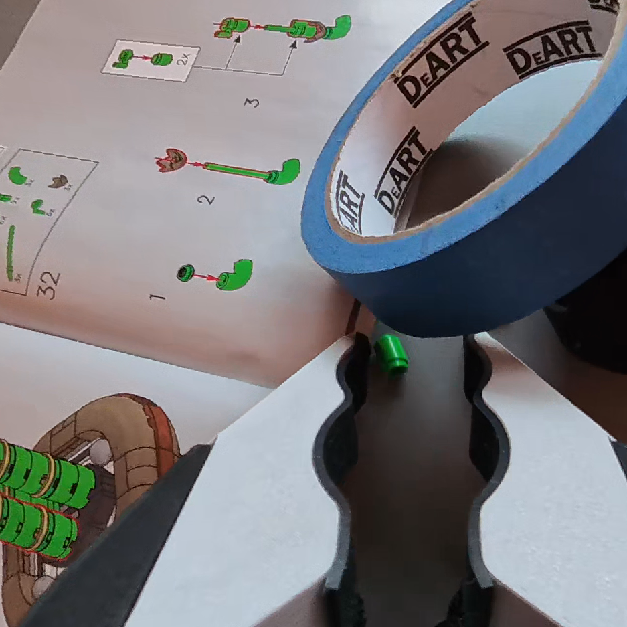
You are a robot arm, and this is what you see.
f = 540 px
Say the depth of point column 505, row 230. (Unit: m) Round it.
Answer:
0.09 m.
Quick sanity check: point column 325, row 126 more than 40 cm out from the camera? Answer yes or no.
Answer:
No.
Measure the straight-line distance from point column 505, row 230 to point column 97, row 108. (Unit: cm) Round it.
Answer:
18 cm.
